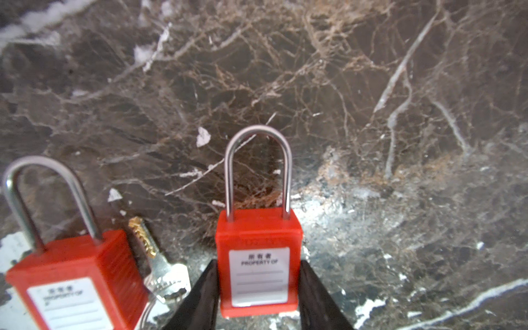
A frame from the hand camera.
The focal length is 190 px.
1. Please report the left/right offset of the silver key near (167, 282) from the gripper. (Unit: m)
0.05m left
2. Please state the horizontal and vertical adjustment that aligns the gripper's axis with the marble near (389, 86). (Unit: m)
0.06m right, then 0.08m up
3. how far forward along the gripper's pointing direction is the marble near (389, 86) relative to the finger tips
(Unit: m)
Around 0.03m
